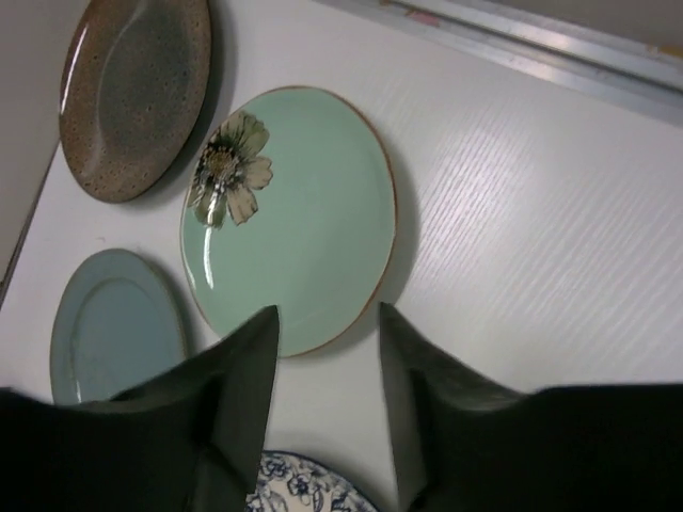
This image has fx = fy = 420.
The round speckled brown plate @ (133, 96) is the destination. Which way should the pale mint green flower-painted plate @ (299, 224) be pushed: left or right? Left
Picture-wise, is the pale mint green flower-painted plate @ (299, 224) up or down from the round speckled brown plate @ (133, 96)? Down
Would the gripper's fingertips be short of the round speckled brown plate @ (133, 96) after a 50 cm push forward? No
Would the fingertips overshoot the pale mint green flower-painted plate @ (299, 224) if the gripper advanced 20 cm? Yes
